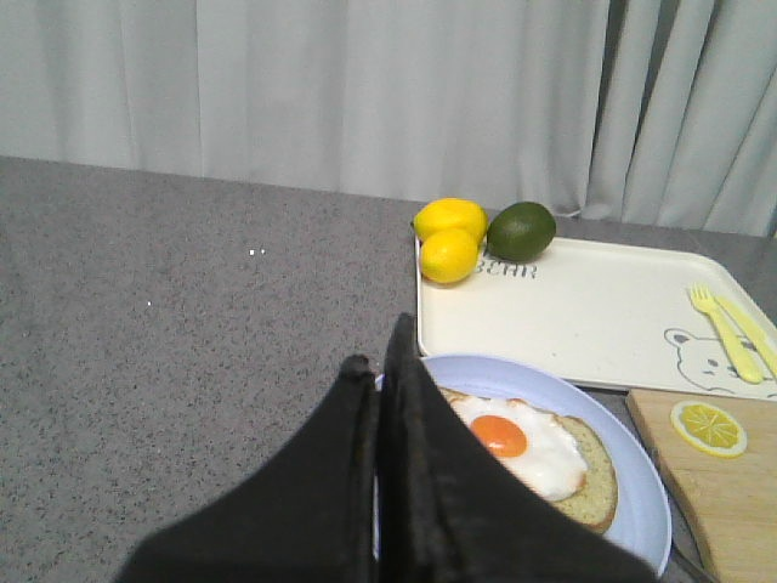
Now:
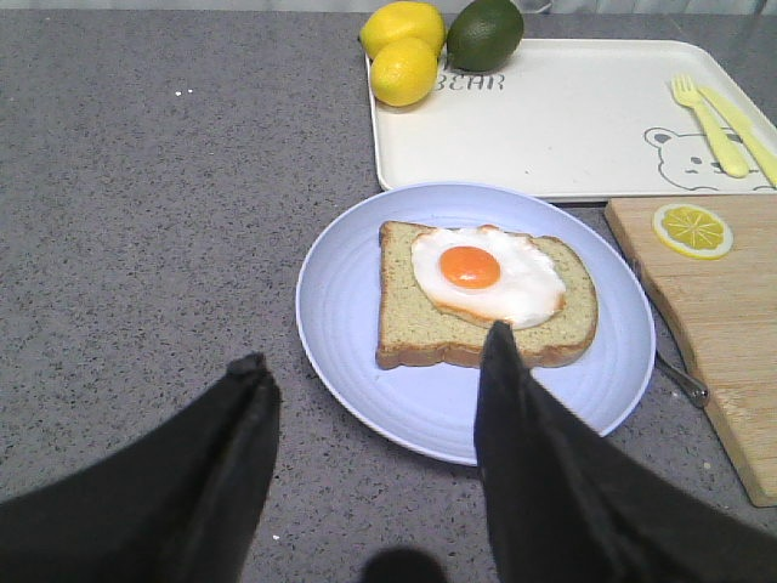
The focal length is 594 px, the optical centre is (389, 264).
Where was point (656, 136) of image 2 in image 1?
[675, 336]
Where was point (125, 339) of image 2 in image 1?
[177, 465]
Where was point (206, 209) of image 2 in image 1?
[264, 354]
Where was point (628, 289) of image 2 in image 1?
[646, 477]
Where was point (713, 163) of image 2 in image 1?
[729, 367]
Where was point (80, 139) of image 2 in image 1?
[164, 281]
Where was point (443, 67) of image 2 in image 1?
[483, 253]
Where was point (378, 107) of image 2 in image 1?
[423, 281]
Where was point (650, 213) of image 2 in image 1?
[668, 406]
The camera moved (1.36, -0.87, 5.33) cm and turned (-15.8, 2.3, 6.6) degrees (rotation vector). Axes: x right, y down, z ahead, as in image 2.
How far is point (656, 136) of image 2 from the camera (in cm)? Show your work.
Match in image 1: (675, 336)
Lens distortion: small
With the camera's turn undone = (675, 336) rotated by (15.8, -2.3, -6.6) degrees = (646, 140)
Parallax in x = 646 − 656 = -10 px
Pixels from centre = 646 − 389 = 257 px
Depth = (focal length × move right − pixels from centre × move ahead) ÷ parallax = (594 × 1.36 − 257 × 5.33) ÷ (-10) = (807.84 − 1369.81) ÷ (-10) = -561.97 ÷ (-10) = 56.2 cm
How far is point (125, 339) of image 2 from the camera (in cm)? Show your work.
Match in image 1: (177, 465)
Lens distortion: small
With the camera's turn undone = (177, 465) rotated by (15.8, -2.3, -6.6) degrees = (177, 319)
Parallax in x = 177 − 125 = 52 px
Pixels from centre = 177 − 389 = -212 px
Depth = (focal length × move right − pixels from centre × move ahead) ÷ parallax = (594 × 1.36 − (-212) × 5.33) ÷ 52 = (807.84 − (-1129.96)) ÷ 52 = 1937.8 ÷ 52 = 37.3 cm
